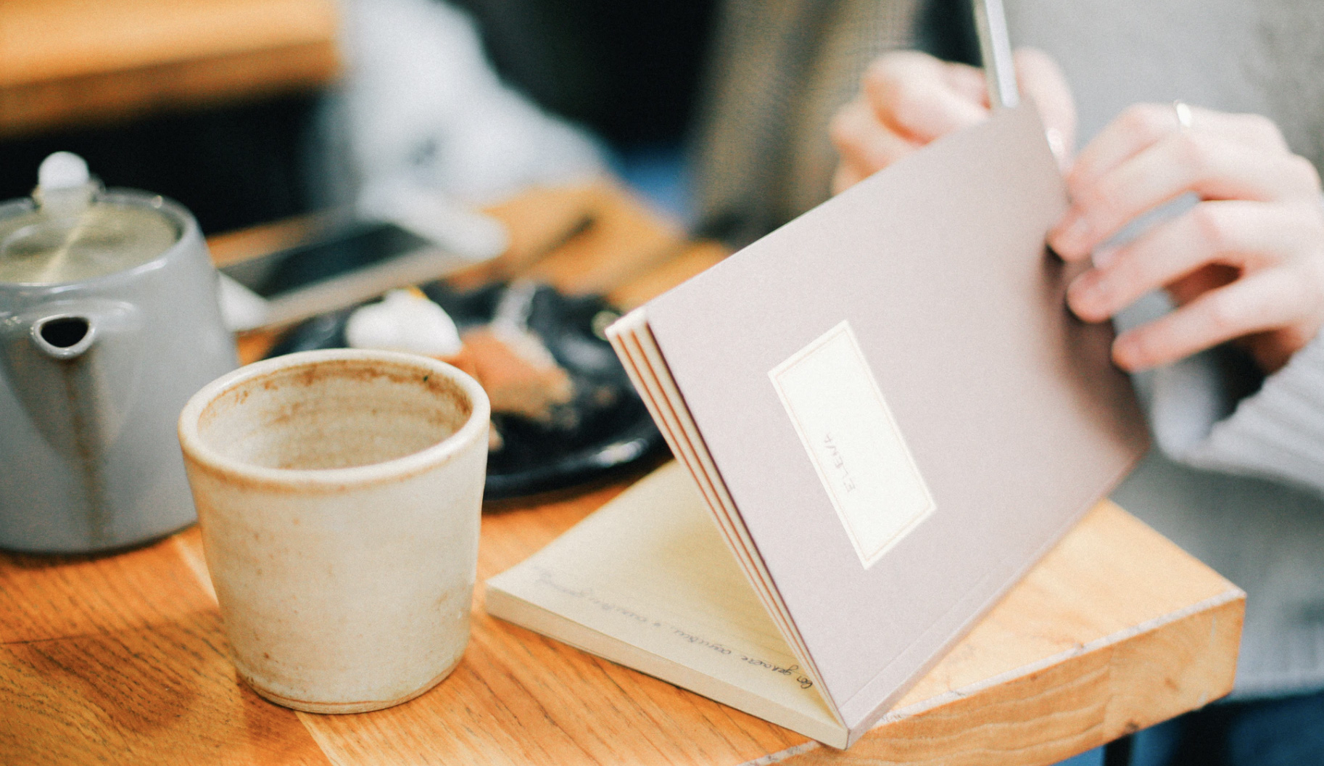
Input: how long is the cup rim
Output: It comes to about 0.074 m.
Input: Width of the open notebook please.
Output: It measures about 0.123 m.
Input: Width across the beige ceramic cup at (341,520), please.
Output: 0.071 m wide.
Input: From the camera's point of view, which is nearer: the cup rim or the black plate?
Output: The nearer one is the cup rim.
Input: Which object lies further away from the lens, the open notebook or the smartphone?
Output: The smartphone sits farther back.
